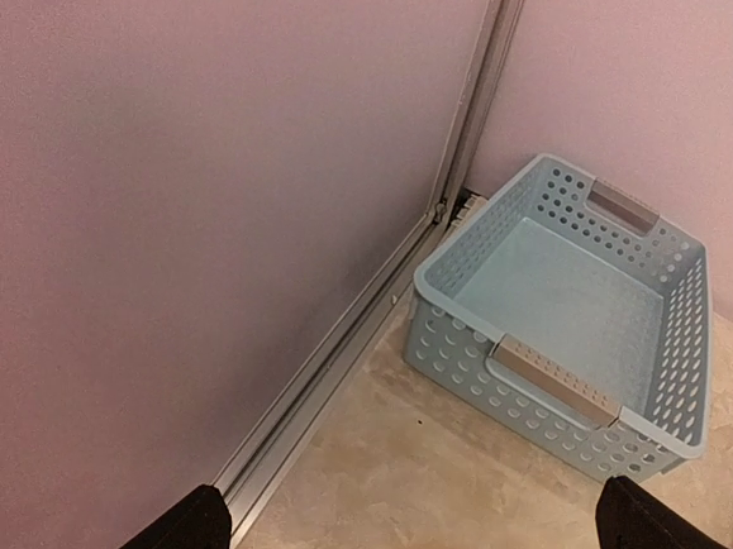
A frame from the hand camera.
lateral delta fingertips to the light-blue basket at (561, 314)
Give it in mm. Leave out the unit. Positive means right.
143
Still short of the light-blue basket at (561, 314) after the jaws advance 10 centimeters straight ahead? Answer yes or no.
yes
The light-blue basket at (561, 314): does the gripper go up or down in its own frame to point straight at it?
down
